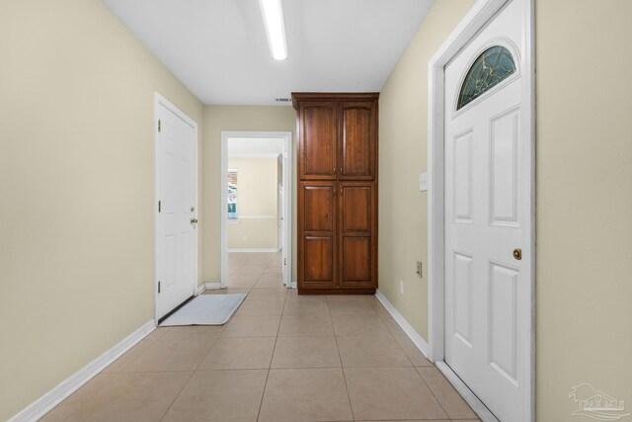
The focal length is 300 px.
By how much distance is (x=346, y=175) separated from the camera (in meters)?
3.78

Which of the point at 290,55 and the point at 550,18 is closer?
the point at 550,18

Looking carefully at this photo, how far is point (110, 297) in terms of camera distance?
2184mm

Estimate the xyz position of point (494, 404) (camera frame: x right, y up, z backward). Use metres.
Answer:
(0.90, -0.98, -1.55)

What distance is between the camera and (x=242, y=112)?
4215 mm

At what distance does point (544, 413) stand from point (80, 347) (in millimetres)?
2447

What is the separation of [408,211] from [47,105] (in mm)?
2555

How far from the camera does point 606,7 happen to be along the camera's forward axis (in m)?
0.93

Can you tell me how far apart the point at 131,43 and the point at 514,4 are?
8.78 feet

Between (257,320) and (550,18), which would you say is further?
(257,320)

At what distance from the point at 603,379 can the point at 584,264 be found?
13.9 inches

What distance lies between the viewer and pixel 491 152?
159 centimetres

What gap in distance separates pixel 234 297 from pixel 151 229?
137 cm

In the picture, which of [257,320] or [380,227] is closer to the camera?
[257,320]

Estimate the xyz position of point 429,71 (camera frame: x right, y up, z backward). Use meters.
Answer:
(0.81, 1.00, -2.20)

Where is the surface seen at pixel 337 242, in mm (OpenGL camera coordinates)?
(263, -391, -3775)

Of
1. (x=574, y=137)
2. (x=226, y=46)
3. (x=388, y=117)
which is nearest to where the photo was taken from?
(x=574, y=137)

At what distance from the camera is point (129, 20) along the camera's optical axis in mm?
2332

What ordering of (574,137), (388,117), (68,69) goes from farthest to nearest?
(388,117) → (68,69) → (574,137)

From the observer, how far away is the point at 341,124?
12.4 feet

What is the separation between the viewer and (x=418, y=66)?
2.45 metres

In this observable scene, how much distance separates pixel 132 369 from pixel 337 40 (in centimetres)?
294

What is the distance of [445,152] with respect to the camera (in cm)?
209
